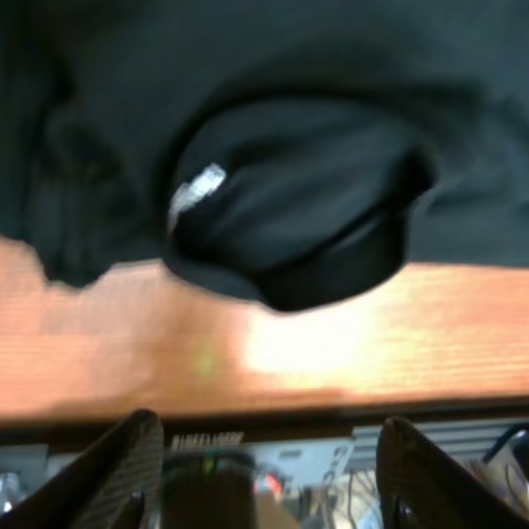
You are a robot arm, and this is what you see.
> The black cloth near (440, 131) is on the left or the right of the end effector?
Pretty sure it's right.
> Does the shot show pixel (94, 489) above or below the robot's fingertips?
In the shot, pixel (94, 489) is below the robot's fingertips.
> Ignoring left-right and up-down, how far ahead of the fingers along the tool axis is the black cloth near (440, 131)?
121 millimetres ahead.
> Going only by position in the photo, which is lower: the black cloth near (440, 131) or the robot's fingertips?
In the photo, the robot's fingertips appear lower than the black cloth near (440, 131).
